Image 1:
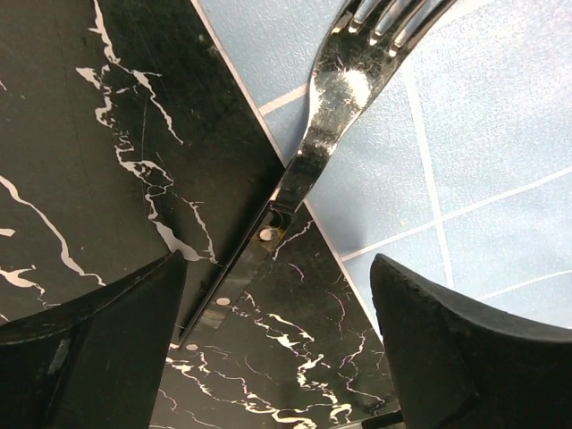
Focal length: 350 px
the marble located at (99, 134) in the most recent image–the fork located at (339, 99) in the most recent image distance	75 mm
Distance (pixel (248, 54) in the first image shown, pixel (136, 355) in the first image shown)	93 mm
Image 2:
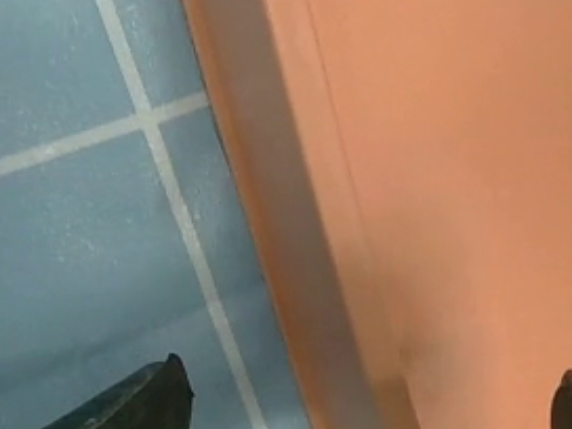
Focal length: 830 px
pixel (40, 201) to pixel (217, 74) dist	41 mm
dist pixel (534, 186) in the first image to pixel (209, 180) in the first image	134 mm
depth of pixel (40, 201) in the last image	160 mm
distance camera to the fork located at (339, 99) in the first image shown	108 mm
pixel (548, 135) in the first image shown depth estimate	129 mm
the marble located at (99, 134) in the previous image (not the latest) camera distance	107 mm
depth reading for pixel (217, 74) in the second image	165 mm
